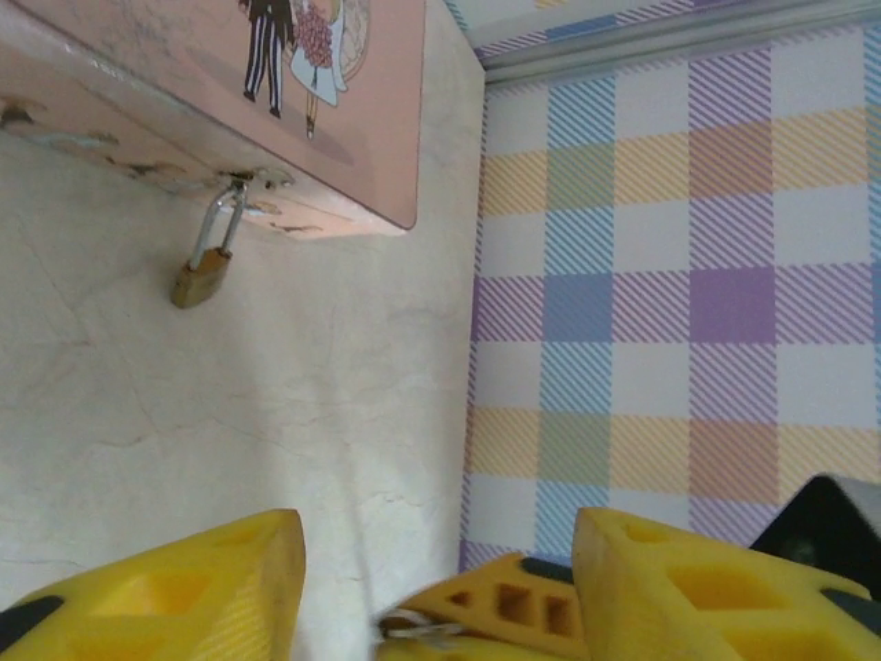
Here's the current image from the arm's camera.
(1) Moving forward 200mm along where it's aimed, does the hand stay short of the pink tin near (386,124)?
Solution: Yes.
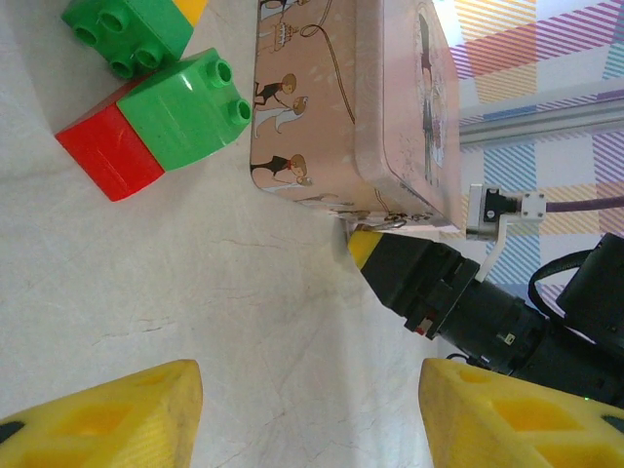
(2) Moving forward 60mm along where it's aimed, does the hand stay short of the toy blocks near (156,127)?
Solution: Yes.
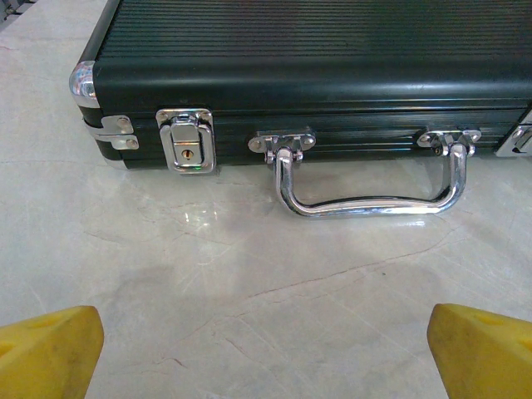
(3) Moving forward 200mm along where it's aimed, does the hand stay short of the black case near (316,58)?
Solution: No.
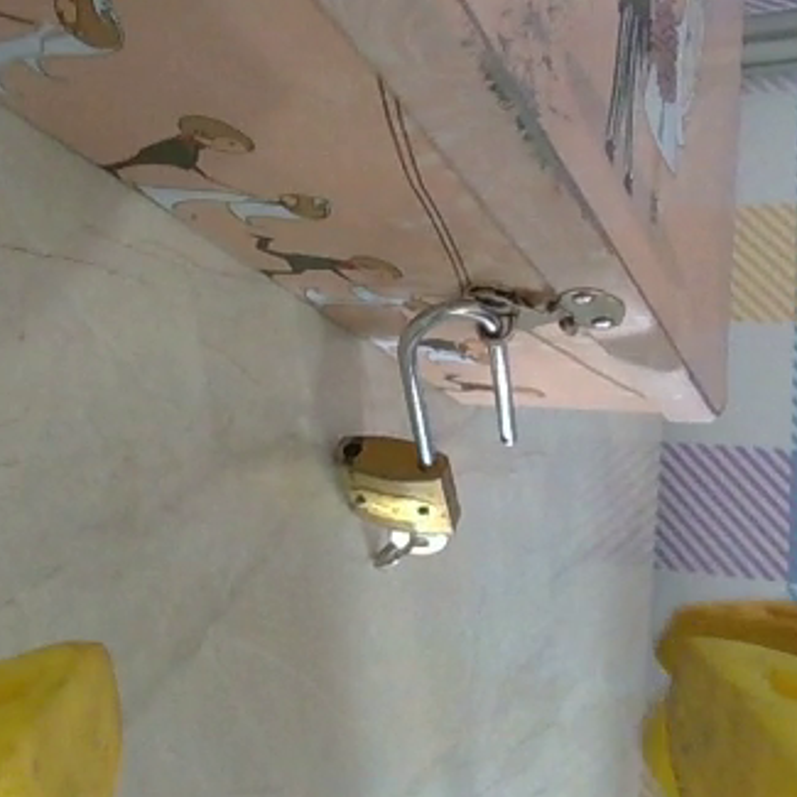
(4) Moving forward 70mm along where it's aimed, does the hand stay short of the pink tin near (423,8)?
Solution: No.
